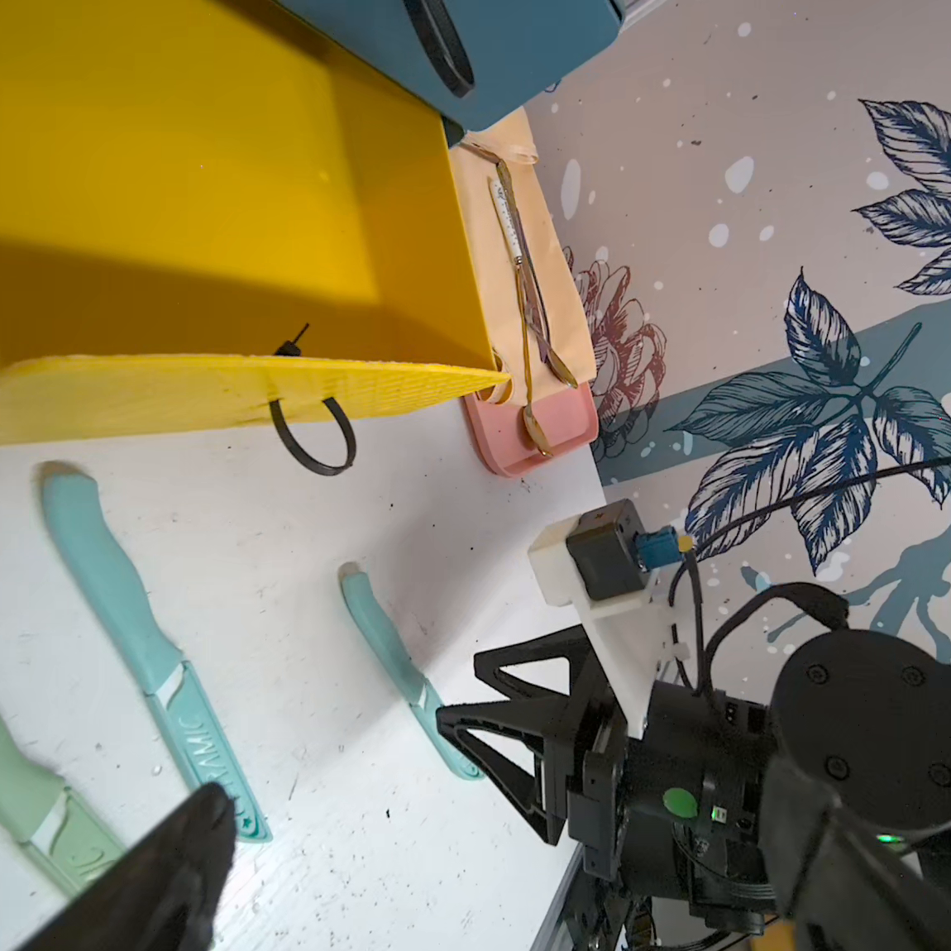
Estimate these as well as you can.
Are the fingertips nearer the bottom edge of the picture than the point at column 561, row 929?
No.
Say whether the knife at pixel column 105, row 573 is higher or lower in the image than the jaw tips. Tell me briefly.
The knife at pixel column 105, row 573 is higher in the image.
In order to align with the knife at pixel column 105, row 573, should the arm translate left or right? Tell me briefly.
Left!
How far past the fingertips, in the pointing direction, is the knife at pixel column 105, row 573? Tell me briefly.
11.9 cm.
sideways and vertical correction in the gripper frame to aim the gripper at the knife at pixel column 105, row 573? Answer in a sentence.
Move the gripper 15.6 cm to the left and 4.0 cm down.
